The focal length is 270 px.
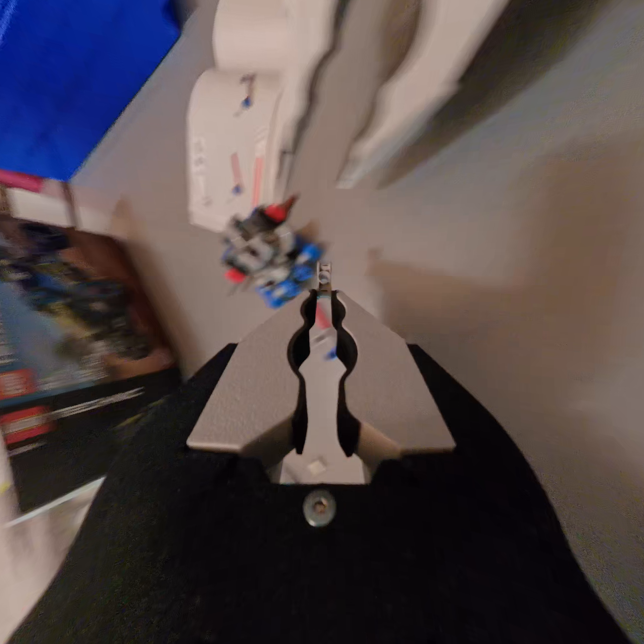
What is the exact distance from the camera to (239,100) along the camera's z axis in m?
0.218

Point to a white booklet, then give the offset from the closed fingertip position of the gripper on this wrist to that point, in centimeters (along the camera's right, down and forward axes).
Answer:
(237, 146), offset (-7.1, -13.3, 7.4)

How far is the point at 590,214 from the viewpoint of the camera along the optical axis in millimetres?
148

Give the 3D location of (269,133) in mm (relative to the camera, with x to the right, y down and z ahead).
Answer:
(-41, -147, 211)

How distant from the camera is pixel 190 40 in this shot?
268 mm

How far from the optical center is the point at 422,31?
0.335 ft

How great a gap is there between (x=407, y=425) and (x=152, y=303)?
1.108 feet

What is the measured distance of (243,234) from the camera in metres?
0.199

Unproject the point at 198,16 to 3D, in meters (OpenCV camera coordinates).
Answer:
(-0.120, -0.296, 0.262)

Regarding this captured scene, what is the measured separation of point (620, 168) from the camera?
0.466 feet

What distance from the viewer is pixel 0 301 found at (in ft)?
0.689

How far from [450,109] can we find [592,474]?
0.237m

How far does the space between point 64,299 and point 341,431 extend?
29.7cm

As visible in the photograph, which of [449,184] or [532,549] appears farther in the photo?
[449,184]

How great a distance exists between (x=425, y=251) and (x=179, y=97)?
0.301 m

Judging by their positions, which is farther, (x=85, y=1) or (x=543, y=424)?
(x=85, y=1)

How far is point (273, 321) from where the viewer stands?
0.109m

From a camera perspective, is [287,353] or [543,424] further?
[543,424]
